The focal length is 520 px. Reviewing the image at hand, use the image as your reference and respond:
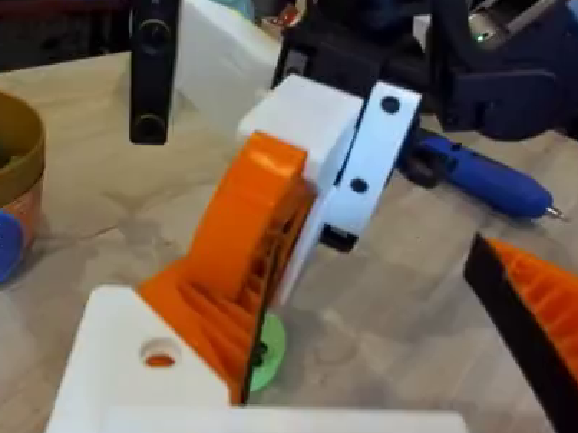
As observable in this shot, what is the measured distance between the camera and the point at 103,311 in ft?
0.29

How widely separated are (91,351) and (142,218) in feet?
1.19

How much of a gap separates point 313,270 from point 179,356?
0.35m

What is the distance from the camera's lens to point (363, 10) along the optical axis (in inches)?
8.75

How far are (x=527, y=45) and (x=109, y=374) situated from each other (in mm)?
234

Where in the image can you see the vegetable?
(264, 363)

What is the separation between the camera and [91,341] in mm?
81

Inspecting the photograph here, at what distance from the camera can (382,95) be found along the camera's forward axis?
203 mm

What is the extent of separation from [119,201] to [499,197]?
0.39 meters

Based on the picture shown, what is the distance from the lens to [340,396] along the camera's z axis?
1.123 feet

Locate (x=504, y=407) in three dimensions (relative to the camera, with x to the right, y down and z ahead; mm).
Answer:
(144, 130, 371)

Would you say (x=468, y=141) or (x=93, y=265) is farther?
(x=468, y=141)

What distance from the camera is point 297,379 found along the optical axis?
34.3 cm

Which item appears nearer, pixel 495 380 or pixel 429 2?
pixel 429 2

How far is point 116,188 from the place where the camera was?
453 millimetres

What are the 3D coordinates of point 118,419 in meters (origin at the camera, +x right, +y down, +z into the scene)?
(-0.022, 0.027, 0.066)

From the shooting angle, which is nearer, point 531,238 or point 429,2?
point 429,2

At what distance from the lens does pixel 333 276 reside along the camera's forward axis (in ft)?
1.43
